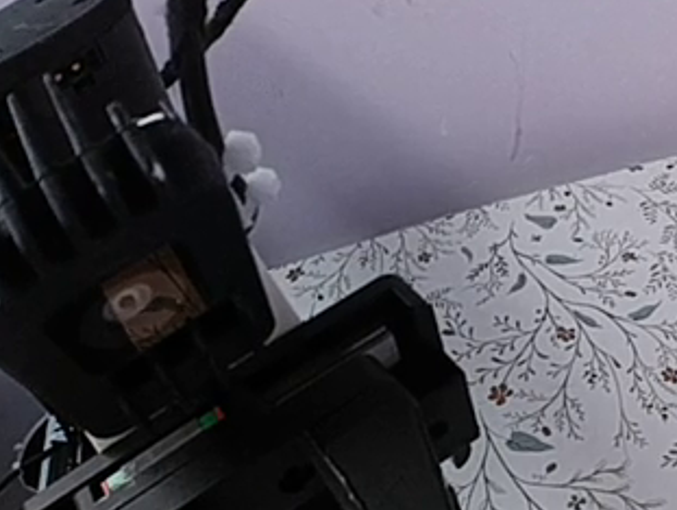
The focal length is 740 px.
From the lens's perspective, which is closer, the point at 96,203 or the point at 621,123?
the point at 96,203

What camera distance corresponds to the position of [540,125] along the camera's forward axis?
742 mm

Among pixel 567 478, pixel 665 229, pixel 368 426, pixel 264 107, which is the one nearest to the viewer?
pixel 368 426

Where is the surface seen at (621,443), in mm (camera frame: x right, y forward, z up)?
(189, 461, -125)

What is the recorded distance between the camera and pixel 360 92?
69.6 centimetres

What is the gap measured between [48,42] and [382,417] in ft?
0.36

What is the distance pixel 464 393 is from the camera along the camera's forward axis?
0.17m

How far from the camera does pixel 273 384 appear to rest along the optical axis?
15.1 centimetres

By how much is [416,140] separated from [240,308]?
2.117 ft

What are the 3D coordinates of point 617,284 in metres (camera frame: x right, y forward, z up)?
(0.227, 0.579, -0.021)

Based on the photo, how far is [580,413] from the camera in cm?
49.0

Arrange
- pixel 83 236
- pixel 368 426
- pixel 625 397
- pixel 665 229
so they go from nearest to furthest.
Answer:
1. pixel 83 236
2. pixel 368 426
3. pixel 625 397
4. pixel 665 229

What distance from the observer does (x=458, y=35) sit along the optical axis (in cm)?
67.7

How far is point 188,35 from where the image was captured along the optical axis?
107mm

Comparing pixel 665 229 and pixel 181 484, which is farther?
pixel 665 229

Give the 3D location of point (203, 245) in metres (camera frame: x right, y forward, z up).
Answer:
(-0.016, 0.089, 0.001)

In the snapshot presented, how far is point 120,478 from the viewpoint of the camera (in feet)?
0.46

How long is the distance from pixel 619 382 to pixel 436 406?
0.39 metres

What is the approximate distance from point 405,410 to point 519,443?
0.38m

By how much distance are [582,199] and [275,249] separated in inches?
12.45

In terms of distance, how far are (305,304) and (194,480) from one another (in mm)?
532

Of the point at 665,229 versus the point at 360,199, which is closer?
the point at 665,229

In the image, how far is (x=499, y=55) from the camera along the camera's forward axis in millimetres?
692
